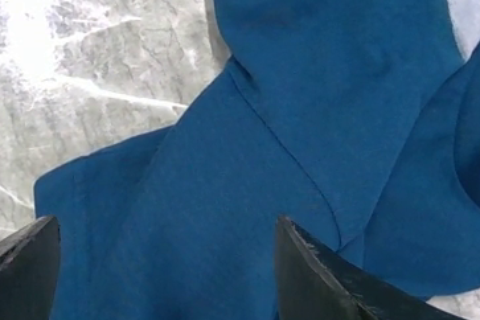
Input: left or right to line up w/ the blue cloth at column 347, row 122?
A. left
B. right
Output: B
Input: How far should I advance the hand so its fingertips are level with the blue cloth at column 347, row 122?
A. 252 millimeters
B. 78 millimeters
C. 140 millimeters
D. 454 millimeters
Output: B
